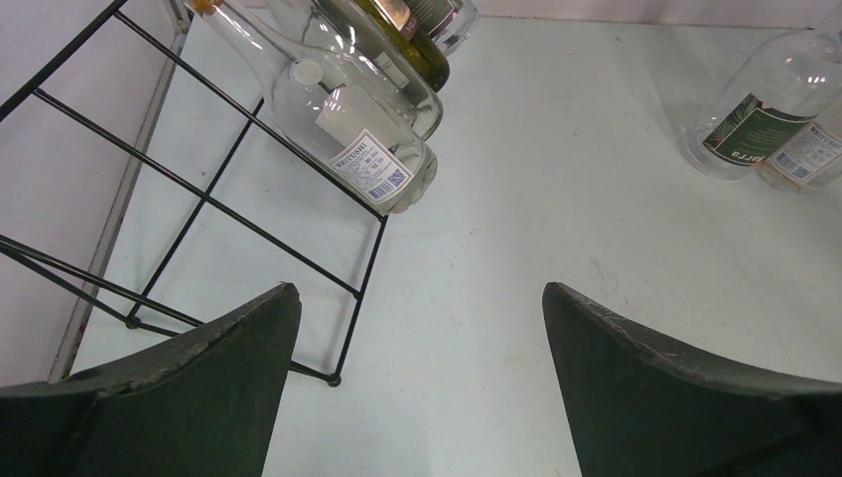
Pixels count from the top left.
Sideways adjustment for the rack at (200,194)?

I'd say 16.3 cm to the left.

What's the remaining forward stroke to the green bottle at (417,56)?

Roughly 39.0 cm ahead of the tips.

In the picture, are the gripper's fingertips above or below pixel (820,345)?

In the picture, the gripper's fingertips are above pixel (820,345).

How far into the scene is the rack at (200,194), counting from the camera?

About 31.5 cm from the camera.

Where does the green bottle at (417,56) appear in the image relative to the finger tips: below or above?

The green bottle at (417,56) appears above the finger tips in the image.

